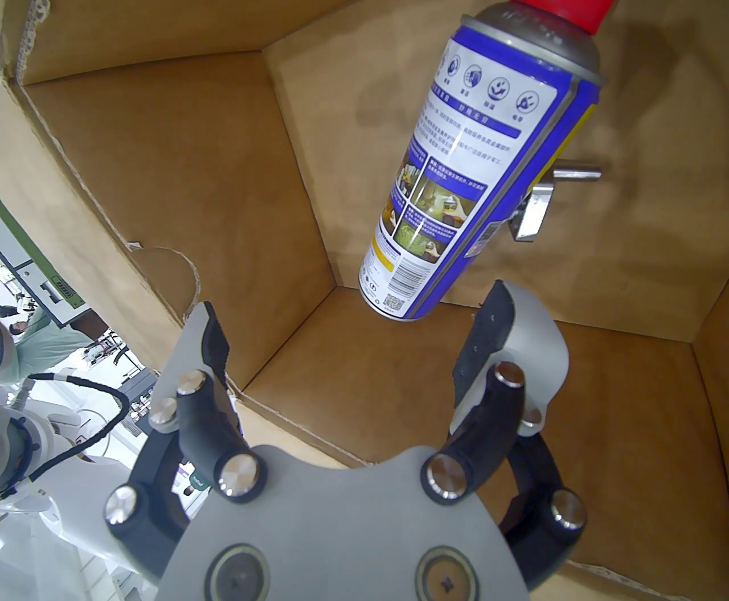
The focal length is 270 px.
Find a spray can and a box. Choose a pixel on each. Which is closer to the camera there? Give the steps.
Spray can: pixel (483, 167), depth ≈ 10.9 cm
Box: pixel (170, 169), depth ≈ 15.4 cm
Compare the depths: 10.9 < 15.4
Answer: spray can
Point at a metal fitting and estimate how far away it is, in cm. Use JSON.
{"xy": [531, 208], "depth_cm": 14.5}
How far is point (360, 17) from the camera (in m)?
0.145
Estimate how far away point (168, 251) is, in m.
0.162
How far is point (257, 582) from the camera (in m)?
0.044
